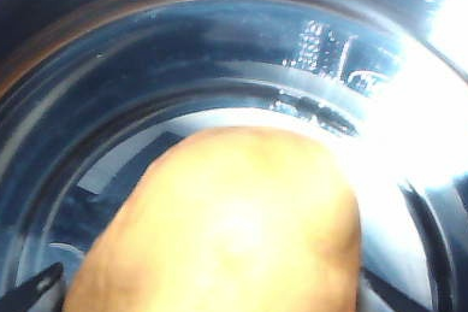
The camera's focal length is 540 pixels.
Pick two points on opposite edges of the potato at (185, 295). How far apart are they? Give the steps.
Physical size ~ 6.0 cm
Opposite edges: (66, 295), (356, 295)
Apparent size = 356 - 66 = 290 px
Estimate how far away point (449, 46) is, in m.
0.134
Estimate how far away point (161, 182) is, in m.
0.107
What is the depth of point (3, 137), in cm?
16.8
